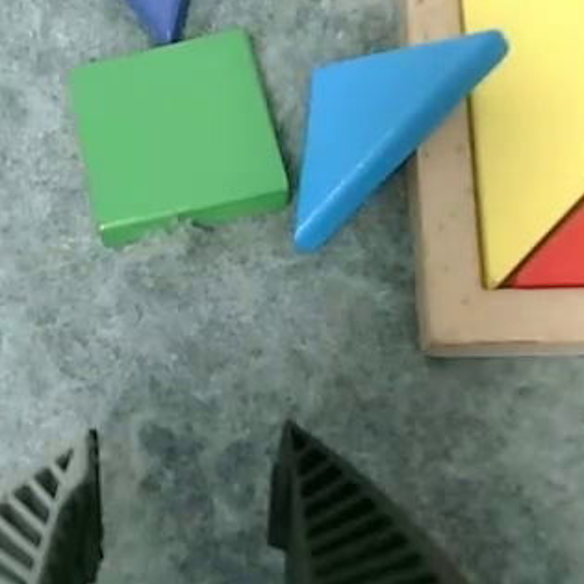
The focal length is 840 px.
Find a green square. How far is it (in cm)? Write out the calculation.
Position in the image: (175, 119)
Endpoints: (85, 158), (269, 116)
Span in the image = √((269 - 85)² + (158 - 116)²) = 189 px
True span ≈ 3.5 cm
Depth = focal length × true span / span in the image = 840 × 3.5 / 189 = 15.6 cm
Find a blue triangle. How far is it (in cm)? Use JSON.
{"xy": [375, 104], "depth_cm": 14.9}
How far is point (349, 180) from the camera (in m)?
0.148
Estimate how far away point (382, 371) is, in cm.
15.1
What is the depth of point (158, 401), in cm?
15.4
